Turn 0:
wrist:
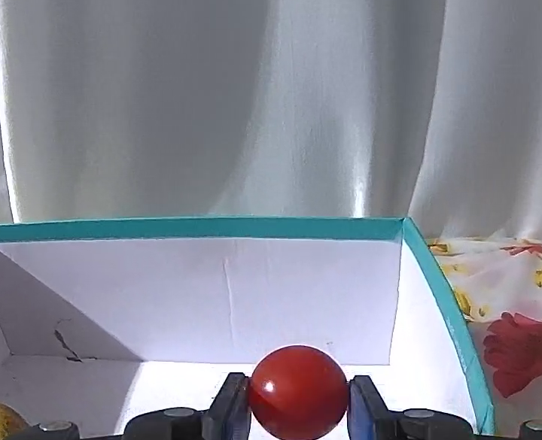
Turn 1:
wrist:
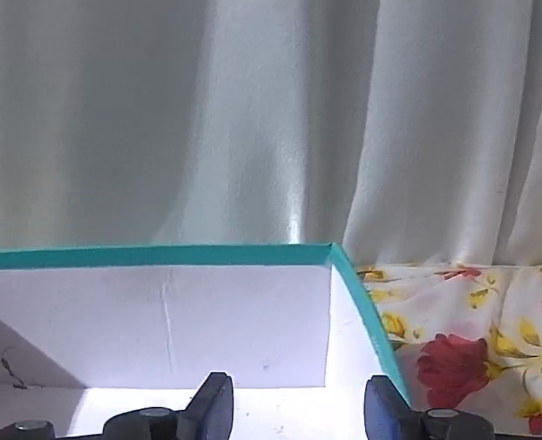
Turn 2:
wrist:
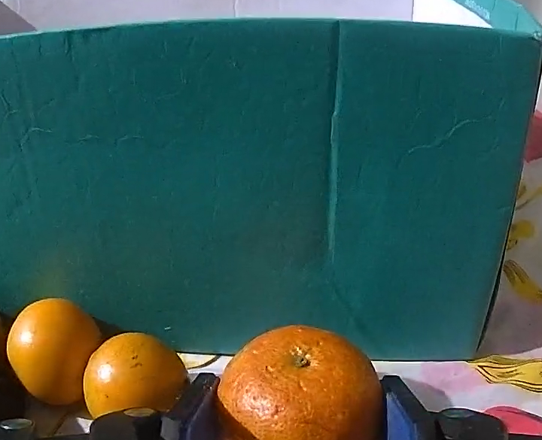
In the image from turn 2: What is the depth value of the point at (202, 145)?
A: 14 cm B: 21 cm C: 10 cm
A: 14 cm
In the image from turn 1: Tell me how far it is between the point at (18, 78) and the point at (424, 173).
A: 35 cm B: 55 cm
A: 35 cm
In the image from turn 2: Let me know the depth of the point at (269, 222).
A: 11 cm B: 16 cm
B: 16 cm
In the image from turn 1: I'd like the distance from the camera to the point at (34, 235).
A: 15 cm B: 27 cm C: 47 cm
C: 47 cm
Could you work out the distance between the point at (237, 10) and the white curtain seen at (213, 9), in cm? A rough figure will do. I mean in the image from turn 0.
2 cm.
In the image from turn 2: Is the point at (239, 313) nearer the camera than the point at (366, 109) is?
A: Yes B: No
B: No
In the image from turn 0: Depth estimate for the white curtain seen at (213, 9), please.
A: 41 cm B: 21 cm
A: 41 cm
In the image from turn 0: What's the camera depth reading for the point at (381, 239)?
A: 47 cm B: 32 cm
B: 32 cm
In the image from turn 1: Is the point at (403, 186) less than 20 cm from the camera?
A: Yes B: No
B: No
